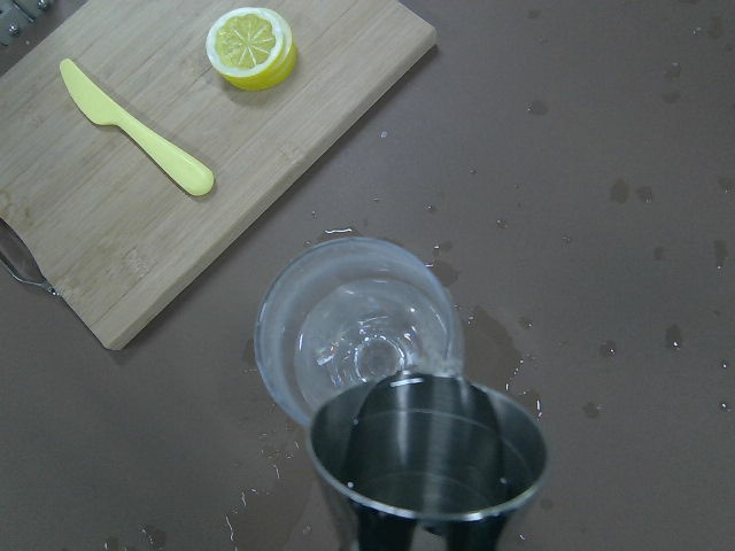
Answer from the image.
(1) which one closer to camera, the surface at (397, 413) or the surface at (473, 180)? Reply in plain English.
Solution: The surface at (397, 413) is in front.
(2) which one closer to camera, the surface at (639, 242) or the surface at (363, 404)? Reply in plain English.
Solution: The surface at (363, 404) is in front.
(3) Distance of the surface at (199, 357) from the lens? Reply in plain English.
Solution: Its depth is about 370 millimeters.
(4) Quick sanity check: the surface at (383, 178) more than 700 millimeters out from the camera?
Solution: no
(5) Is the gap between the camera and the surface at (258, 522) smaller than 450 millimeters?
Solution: yes
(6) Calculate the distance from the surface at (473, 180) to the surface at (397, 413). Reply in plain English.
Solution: Straight line: 256 millimeters.
